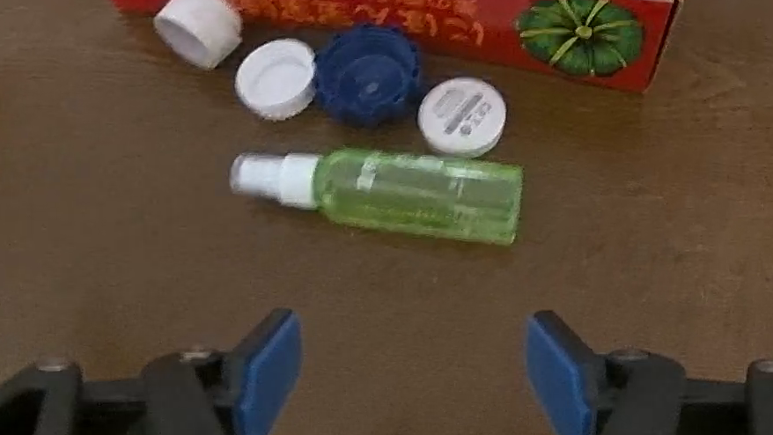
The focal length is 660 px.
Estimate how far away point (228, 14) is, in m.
0.327
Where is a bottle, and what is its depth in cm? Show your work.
Pixel: (395, 195)
Edges: (371, 230), (380, 151)
Size in the image = sqrt((380 - 371)^2 + (230 - 151)^2) = 80 px
Physical size ≈ 3.4 cm
Depth = focal length * physical size / size in the image = 660 * 3.4 / 80 = 28.1 cm
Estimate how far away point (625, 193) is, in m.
0.289
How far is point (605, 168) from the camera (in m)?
0.297
